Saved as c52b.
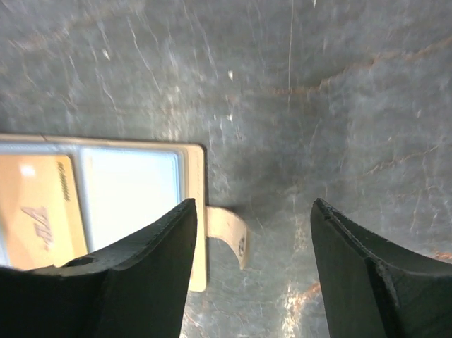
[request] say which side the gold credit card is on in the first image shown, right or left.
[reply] left
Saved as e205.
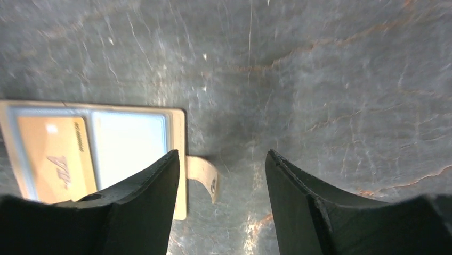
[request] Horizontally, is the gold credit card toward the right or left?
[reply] left
